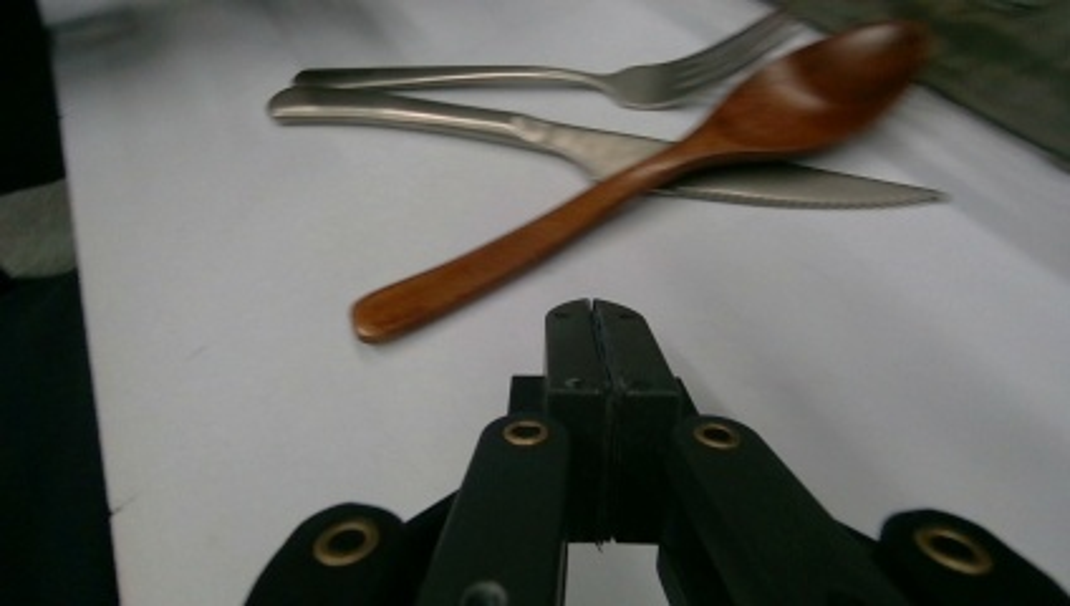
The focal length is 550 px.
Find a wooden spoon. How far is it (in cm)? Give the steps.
Position in the image: (823, 92)
Edge pixels: (355, 306), (927, 46)
Size in pixels = √((927 - 355)² + (306 - 46)²) = 628 px
Real size ≈ 18.0 cm
Depth = focal length · real size / size in pixels = 550 · 18.0 / 628 = 15.8 cm
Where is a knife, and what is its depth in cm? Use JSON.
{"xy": [788, 185], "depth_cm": 15.8}
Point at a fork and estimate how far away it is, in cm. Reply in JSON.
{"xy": [659, 84], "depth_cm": 18.9}
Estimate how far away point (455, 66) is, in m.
0.21
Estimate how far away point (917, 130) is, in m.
0.16
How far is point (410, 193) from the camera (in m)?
0.18
